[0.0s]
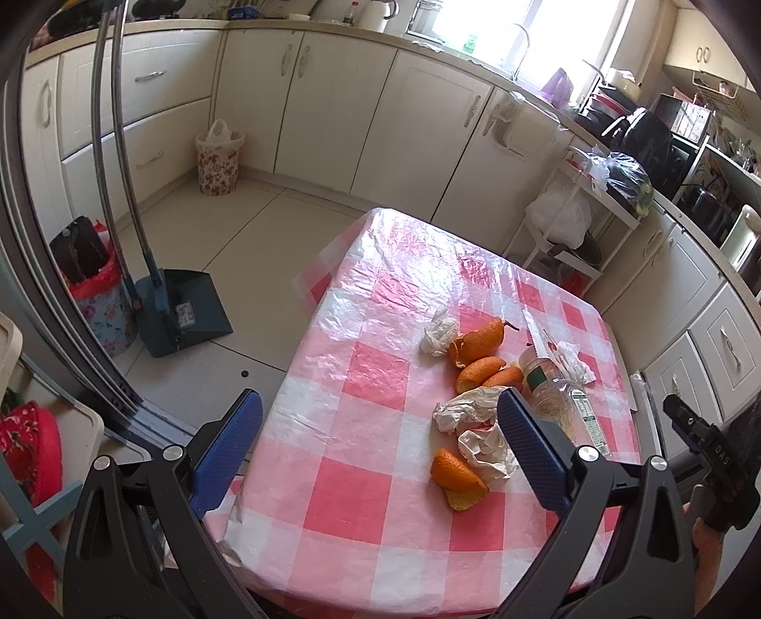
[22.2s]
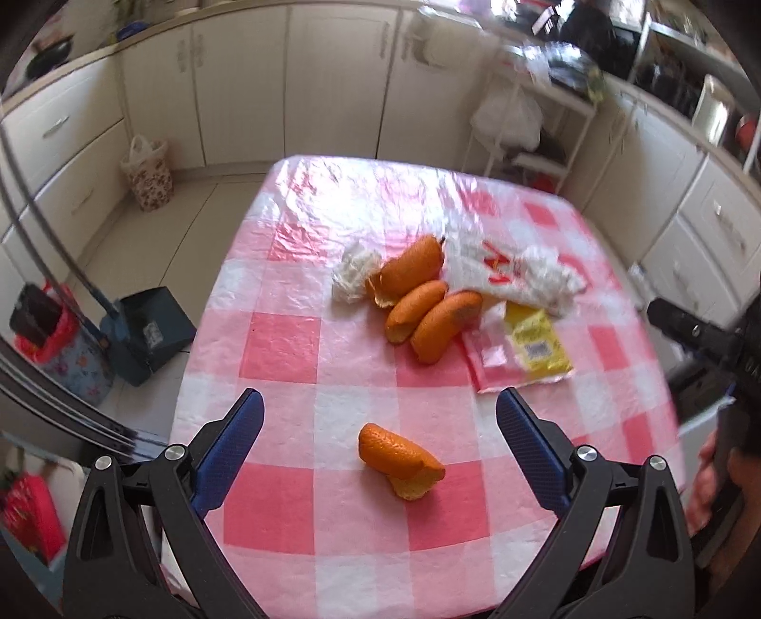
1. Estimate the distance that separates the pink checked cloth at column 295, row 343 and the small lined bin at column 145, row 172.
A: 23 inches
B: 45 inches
B
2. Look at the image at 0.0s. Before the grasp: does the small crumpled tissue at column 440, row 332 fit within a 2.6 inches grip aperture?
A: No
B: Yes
B
